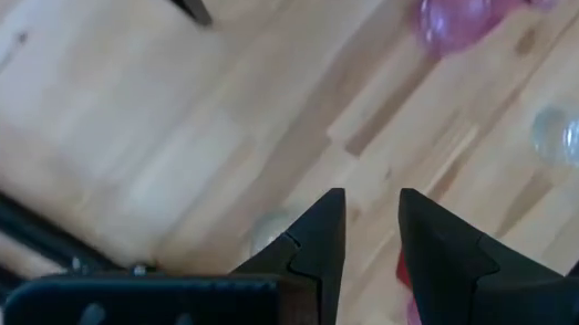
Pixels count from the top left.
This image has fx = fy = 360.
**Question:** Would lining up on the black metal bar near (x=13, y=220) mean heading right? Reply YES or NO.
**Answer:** NO.

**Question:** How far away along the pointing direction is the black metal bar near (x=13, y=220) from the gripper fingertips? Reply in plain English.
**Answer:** Depth-wise, along the approach, the black metal bar near (x=13, y=220) lies in front of the fingers by 16cm.

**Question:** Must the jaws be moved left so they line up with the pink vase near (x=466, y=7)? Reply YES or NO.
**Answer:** NO.

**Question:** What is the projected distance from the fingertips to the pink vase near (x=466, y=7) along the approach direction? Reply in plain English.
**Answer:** The approach depth from the fingertips to the pink vase near (x=466, y=7) is about 22cm.

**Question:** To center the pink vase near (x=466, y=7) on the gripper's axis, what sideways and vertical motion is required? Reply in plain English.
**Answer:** To line the gripper up with the pink vase near (x=466, y=7) in its own frame, it should move 9cm right and 6cm up.

